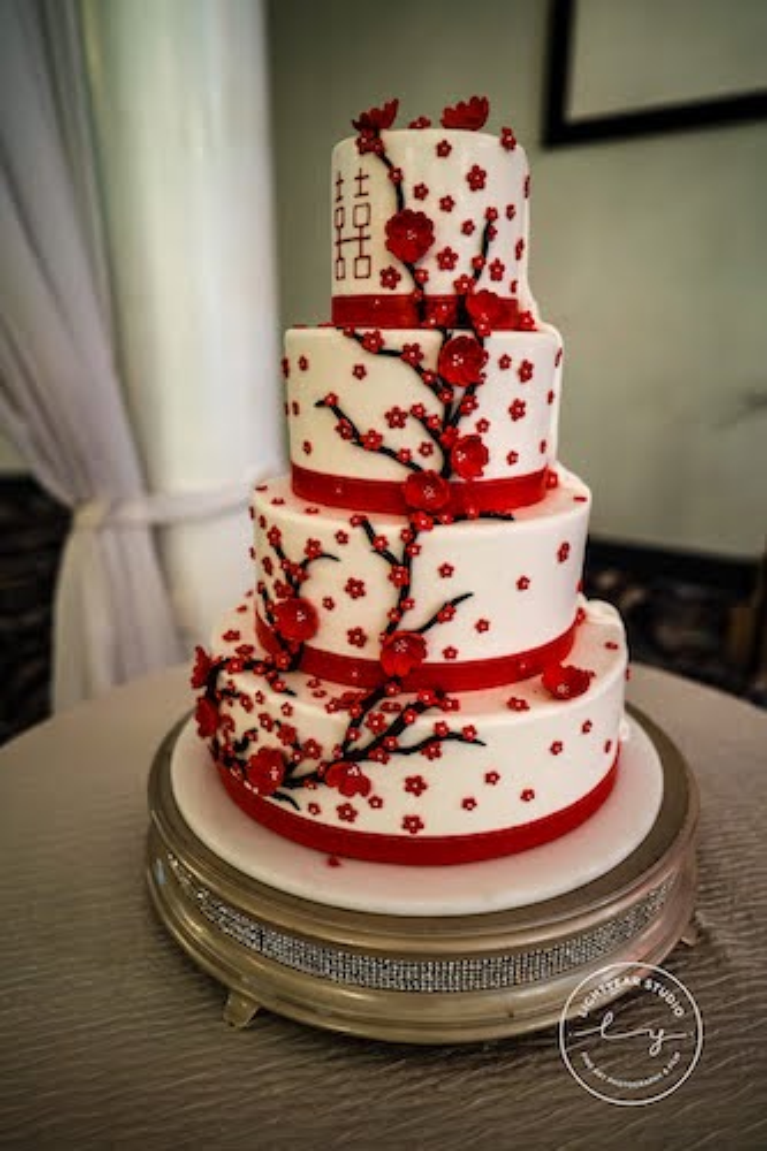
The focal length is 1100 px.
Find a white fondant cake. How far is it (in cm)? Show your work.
Position in the image: (422, 539)
Endpoints: (408, 857), (457, 104)
Span in pixels = √((457 − 408)² + (857 − 104)²) = 755 px
Actual span ≈ 56.4 cm
Distance = focal length × actual span ÷ span in pixels = 1100 × 56.4 ÷ 755 = 82.2 cm
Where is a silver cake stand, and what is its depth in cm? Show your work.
Position in the image: (420, 949)
Endpoints: (176, 940), (692, 921)
Span in pixels = √((692 − 176)² + (940 − 921)²) = 516 px
Actual span ≈ 36.5 cm
Distance = focal length × actual span ÷ span in pixels = 1100 × 36.5 ÷ 516 = 77.8 cm
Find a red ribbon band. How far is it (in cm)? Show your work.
Position in the image: (415, 843)
Endpoints: (236, 802), (595, 811)
Span in pixels = √((595 − 236)² + (811 − 802)²) = 359 px
Actual span ≈ 27.5 cm
Distance = focal length × actual span ÷ span in pixels = 1100 × 27.5 ÷ 359 = 84.3 cm
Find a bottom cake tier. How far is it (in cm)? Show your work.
Position in the image: (415, 751)
Endpoints: (213, 751), (618, 751)
Span in pixels = 618 − 213 = 405 px
Actual span ≈ 30.6 cm
Distance = focal length × actual span ÷ span in pixels = 1100 × 30.6 ÷ 405 = 83.1 cm
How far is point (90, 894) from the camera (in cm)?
89.5
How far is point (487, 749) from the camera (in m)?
0.805
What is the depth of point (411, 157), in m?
0.782
